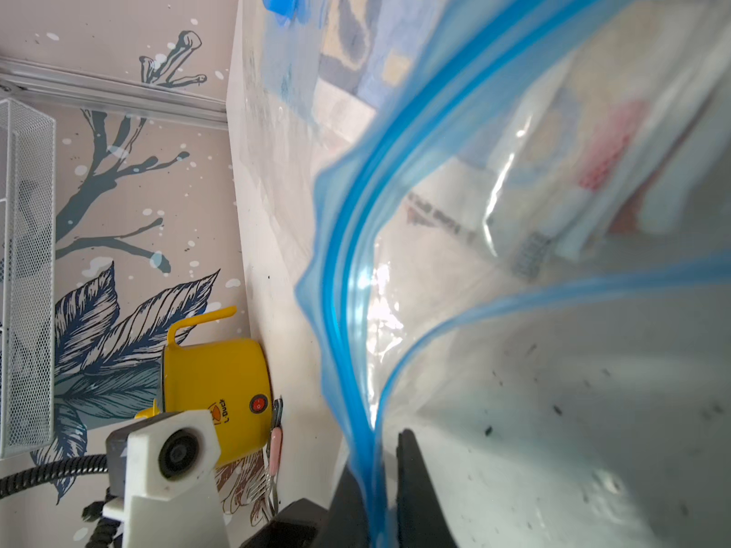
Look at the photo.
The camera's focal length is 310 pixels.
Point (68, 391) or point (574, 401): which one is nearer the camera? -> Point (574, 401)
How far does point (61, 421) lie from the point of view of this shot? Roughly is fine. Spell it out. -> Fifty centimetres
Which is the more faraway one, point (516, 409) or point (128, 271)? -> Point (128, 271)
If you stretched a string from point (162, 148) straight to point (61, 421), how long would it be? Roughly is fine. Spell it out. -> Forty-seven centimetres
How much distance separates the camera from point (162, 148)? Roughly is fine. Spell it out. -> Sixty-four centimetres
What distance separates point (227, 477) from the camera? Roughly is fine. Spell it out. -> Fifty-eight centimetres
